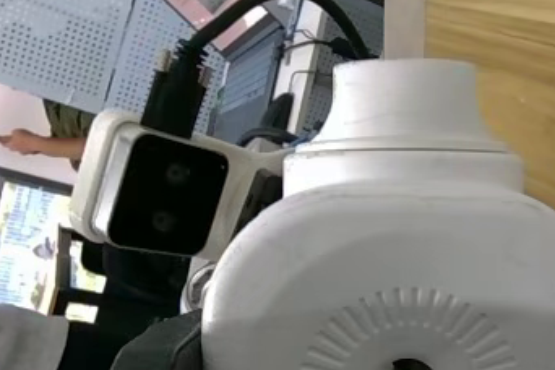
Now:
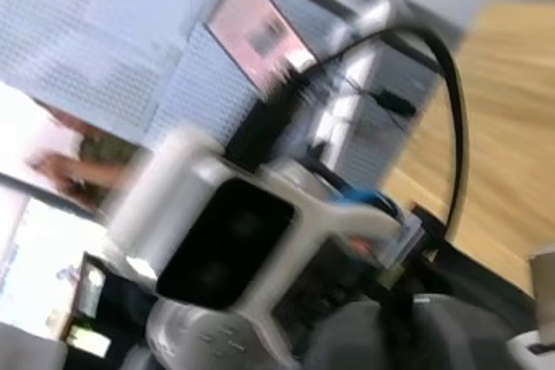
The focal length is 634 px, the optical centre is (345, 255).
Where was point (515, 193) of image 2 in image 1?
hidden
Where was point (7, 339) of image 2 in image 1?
[14, 321]
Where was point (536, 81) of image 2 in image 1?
[476, 24]
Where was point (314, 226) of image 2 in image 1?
moved
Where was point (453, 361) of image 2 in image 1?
on the gripper
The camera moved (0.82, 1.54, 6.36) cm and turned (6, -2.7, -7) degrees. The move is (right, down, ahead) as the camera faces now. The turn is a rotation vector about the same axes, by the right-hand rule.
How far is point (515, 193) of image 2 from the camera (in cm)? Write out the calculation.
Match in image 1: hidden, so can't triangulate
Depth by eye: about 55.3 cm
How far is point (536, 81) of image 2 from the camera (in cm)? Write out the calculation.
Match in image 1: (476, 24)
Lens distortion: small
Without the rotation = (476, 24) rotated by (-6, 2.7, 7) degrees = (526, 113)
Disparity in y = 113 - 81 = 32 px
Pixels from centre = 113 - 255 = -142 px
Depth = (focal length * move down - pixels from centre * move ahead) / disparity = (634 * 1.54 - (-142) * 6.36) / 32 = (976.36 - (-903.12)) / 32 = 1879.48 / 32 = 58.7 cm
